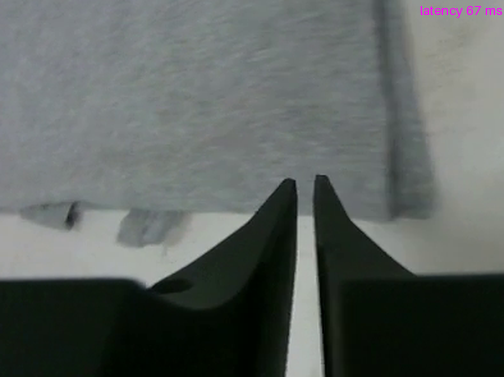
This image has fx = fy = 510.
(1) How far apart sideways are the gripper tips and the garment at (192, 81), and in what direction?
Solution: Left: 6.7 centimetres.
